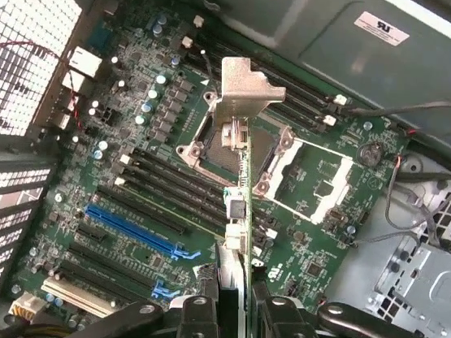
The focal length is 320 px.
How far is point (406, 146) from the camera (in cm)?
32.0
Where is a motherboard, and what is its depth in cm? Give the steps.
Pixel: (129, 229)
Edge pixels: (59, 132), (339, 266)
Size in the image = sqrt((339 - 59)^2 + (266 - 132)^2) = 310 px
Physical size ≈ 29.6 cm
Distance = focal length * physical size / size in the image = 320 * 29.6 / 310 = 30.6 cm
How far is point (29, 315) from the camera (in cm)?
28.3
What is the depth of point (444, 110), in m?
0.241
